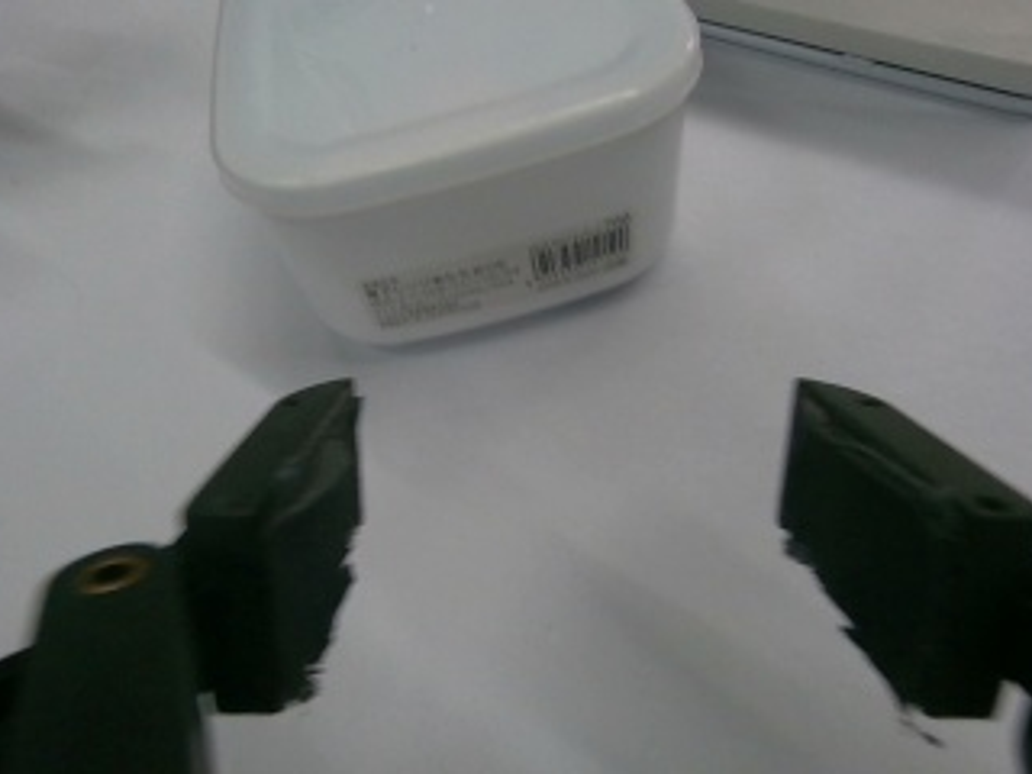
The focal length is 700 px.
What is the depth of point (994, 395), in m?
0.16
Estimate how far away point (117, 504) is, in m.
0.18
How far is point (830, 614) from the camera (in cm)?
14.3
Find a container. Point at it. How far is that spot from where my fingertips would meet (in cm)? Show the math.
Where the fingertips would meet: pixel (567, 427), depth ≈ 11.2 cm
Container: pixel (453, 153), depth ≈ 14.2 cm
Forward = object depth - fingertip depth = 14.2 - 11.2 = 3.0 cm
Right of the fingertips ≈ -2.1 cm
Down from the fingertips ≈ -5.4 cm
Straight-line distance = √(forward² + right² + down²) = √(3.0² + (-2.1)² + (-5.4)²) = 6.5 cm
